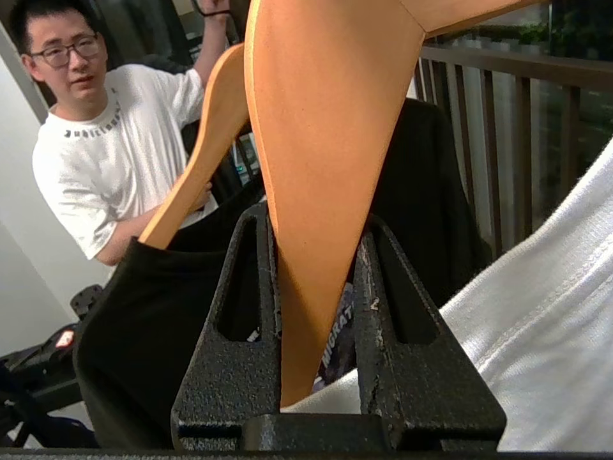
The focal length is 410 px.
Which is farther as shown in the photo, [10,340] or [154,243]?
[10,340]

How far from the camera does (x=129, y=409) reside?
312 millimetres

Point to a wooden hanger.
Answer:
[324, 128]

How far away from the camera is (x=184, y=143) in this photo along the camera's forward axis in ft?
4.543

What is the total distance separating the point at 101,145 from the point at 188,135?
12.24 inches

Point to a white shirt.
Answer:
(569, 319)

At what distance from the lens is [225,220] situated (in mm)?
354

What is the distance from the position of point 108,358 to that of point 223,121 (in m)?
0.211

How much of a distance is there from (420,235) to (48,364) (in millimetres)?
649

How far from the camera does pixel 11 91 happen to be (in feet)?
4.553

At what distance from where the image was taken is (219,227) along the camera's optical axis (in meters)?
0.353

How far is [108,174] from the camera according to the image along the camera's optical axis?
3.818 ft

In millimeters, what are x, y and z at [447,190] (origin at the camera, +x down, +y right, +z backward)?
(-46, 163, -492)

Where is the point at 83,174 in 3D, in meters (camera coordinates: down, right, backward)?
(-0.157, -0.633, -1.118)

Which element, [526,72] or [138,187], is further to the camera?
[138,187]

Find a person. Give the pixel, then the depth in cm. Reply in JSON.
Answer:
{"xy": [122, 140], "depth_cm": 119.8}

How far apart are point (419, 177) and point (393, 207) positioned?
0.046 meters

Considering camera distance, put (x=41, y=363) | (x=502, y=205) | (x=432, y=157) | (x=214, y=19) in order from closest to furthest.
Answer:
(x=432, y=157) → (x=41, y=363) → (x=502, y=205) → (x=214, y=19)

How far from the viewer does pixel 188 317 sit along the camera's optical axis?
0.339 metres

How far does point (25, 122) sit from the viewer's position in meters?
1.437
